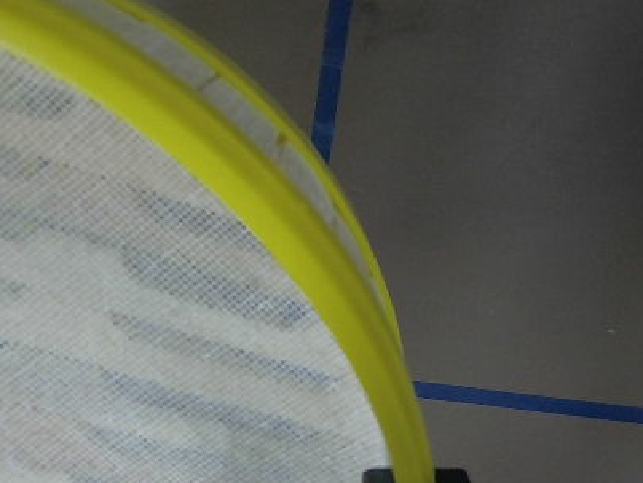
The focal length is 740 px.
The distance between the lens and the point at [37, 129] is 14 centimetres.
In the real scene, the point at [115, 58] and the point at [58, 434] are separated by 9 centimetres, point to point.
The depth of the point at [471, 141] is 35 centimetres.
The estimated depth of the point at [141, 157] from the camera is 14 centimetres.
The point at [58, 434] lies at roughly 17 centimetres from the camera.
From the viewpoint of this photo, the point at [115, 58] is 11 centimetres away.
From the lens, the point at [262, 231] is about 12 centimetres away.
